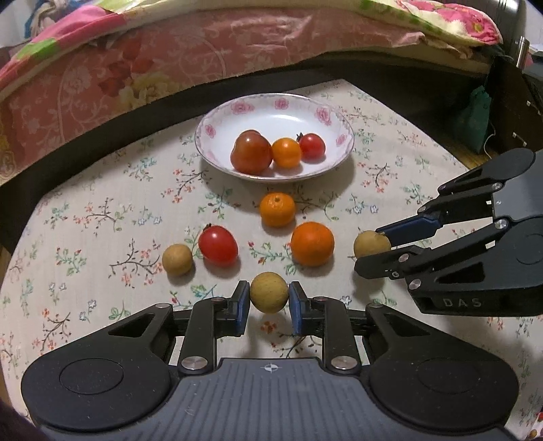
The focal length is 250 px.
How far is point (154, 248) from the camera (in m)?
0.218
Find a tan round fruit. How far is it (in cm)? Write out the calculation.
Pixel: (268, 287)
Edges: (269, 272), (269, 313)
Span in pixels = 313 - 272 = 41 px
Actual span ≈ 2.6 cm
Distance = focal length · actual span / span in pixels = 250 · 2.6 / 41 = 15.9 cm
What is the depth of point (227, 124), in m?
0.311
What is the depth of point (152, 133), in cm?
32.7
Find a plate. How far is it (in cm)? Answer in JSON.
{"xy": [278, 115], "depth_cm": 33.1}
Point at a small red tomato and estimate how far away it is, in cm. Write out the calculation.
Pixel: (217, 244)
Edges: (200, 235), (237, 257)
Span in pixels = √((237 - 200)² + (257 - 235)²) = 43 px
Actual span ≈ 3.4 cm
Distance = focal length · actual span / span in pixels = 250 · 3.4 / 43 = 19.8 cm
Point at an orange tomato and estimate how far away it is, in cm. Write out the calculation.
Pixel: (285, 149)
Edges: (285, 137), (288, 168)
Span in pixels = √((288 - 285)² + (168 - 137)²) = 31 px
Actual span ≈ 3.3 cm
Distance = focal length · actual span / span in pixels = 250 · 3.3 / 31 = 26.6 cm
